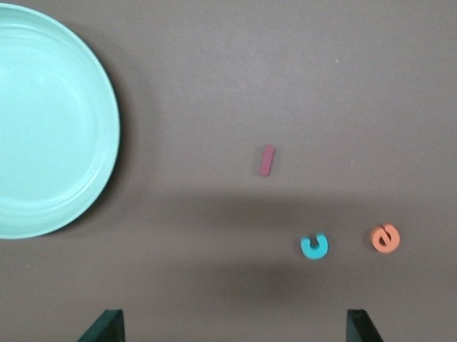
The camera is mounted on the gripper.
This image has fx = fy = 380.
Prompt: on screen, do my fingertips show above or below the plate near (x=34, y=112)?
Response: below

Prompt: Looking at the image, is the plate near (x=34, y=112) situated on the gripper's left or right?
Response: left

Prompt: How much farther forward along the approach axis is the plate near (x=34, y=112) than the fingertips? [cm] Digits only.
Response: 17.9

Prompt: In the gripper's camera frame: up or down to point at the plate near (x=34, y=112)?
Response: up

